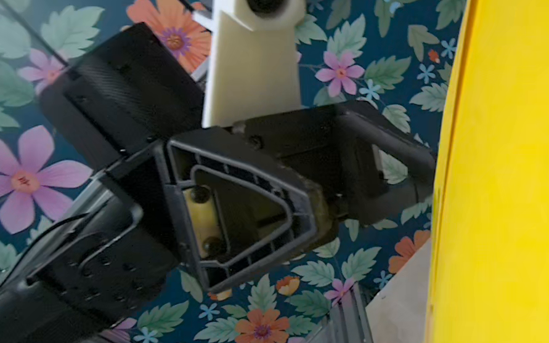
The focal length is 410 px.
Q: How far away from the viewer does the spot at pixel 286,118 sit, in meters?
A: Roughly 0.206 m from the viewpoint.
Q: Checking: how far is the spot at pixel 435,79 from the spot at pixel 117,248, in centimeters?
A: The distance is about 50.4 cm.
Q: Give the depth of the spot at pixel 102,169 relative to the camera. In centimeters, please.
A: That's 26.8 cm.
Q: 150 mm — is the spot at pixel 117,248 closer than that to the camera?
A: no
